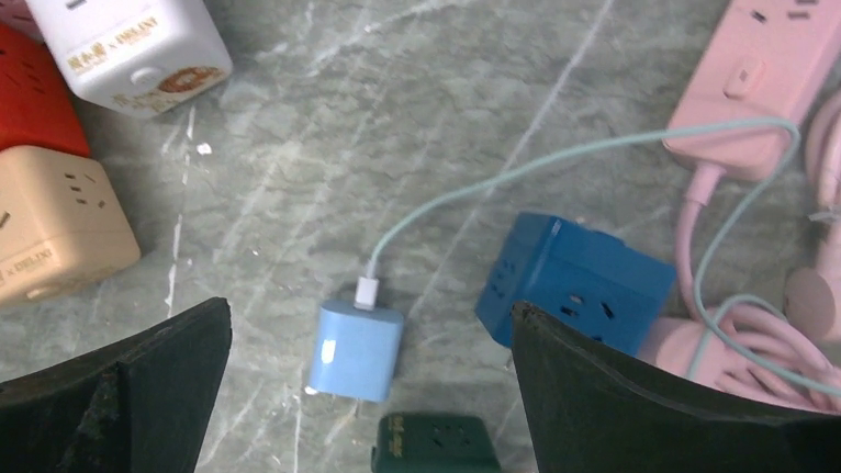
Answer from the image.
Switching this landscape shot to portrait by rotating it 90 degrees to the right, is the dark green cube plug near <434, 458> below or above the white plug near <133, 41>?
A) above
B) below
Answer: B) below
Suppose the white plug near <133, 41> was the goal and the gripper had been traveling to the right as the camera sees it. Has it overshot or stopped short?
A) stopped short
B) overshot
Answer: B) overshot
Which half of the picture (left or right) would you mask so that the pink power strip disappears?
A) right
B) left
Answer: A) right
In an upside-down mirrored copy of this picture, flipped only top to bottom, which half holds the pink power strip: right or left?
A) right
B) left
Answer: A) right
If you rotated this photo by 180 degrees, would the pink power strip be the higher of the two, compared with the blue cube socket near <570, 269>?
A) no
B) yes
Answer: A) no
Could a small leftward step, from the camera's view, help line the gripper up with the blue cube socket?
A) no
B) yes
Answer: A) no
